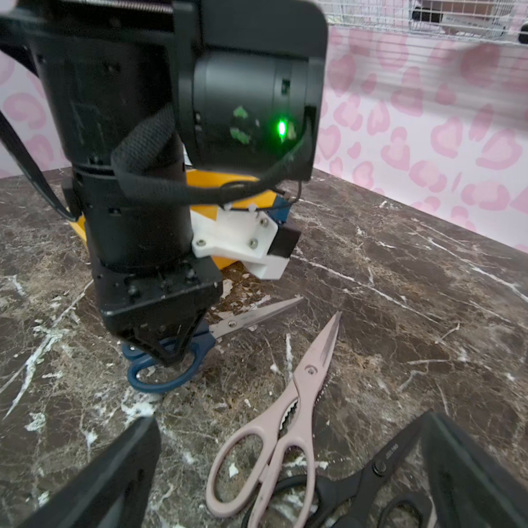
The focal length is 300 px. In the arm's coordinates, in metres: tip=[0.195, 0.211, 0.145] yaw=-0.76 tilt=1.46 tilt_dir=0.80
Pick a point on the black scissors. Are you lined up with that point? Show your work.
Black scissors: pixel (370, 475)
Where the gripper would land if lowered vertically: below the picture
Error right in the picture ≈ 0.069 m
Error up in the picture ≈ 0.049 m
Picture right, in the arm's axes = (cos(yaw), sin(yaw)) = (cos(-0.76), sin(-0.76)) = (0.725, -0.689)
Picture up, in the arm's axes = (-sin(yaw), cos(yaw)) = (0.689, 0.725)
Move = error right × picture right + error up × picture up = 0.069 × (0.725, -0.689) + 0.049 × (0.689, 0.725) = (0.084, -0.012) m
Target = tip + move = (0.195, 0.211) + (0.084, -0.012) = (0.279, 0.199) m
Length of the move = √(0.084² + (-0.012)²) = 0.085 m
Lined up (within 0.02 m)? 0.085 ≥ 0.02, so no
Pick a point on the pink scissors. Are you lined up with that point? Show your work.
Pink scissors: pixel (297, 401)
Where the gripper would land if lowered vertically: below the picture
Error right in the picture ≈ 0.017 m
Error up in the picture ≈ 0.095 m
Picture right, in the arm's axes = (cos(yaw), sin(yaw)) = (cos(-0.76), sin(-0.76)) = (0.725, -0.689)
Picture up, in the arm's axes = (-sin(yaw), cos(yaw)) = (0.689, 0.725)
Move = error right × picture right + error up × picture up = 0.017 × (0.725, -0.689) + 0.095 × (0.689, 0.725) = (0.078, 0.057) m
Target = tip + move = (0.195, 0.211) + (0.078, 0.057) = (0.273, 0.268) m
Length of the move = √(0.078² + 0.057²) = 0.097 m
Lined up (within 0.02 m)? 0.097 ≥ 0.02, so no
